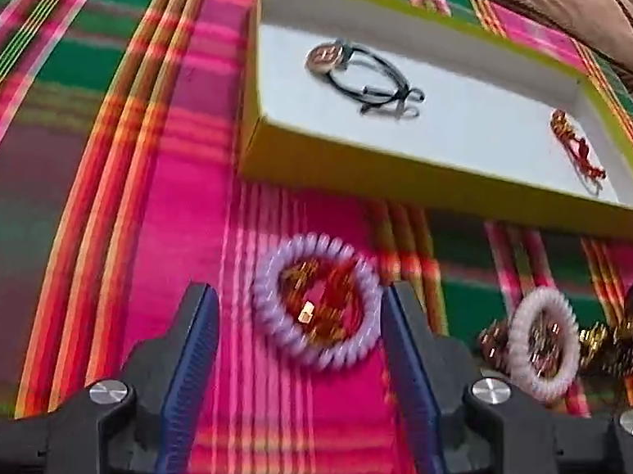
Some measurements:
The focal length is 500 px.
What does the round charm located at (316, 292) measure across? Tell me briefly.
Edge to edge, the round charm located at (316, 292) spans 52 mm.
Can you tell how far the round charm located at (316, 292) is from the camera? Tell me briefly.
The depth of the round charm located at (316, 292) is 185 mm.
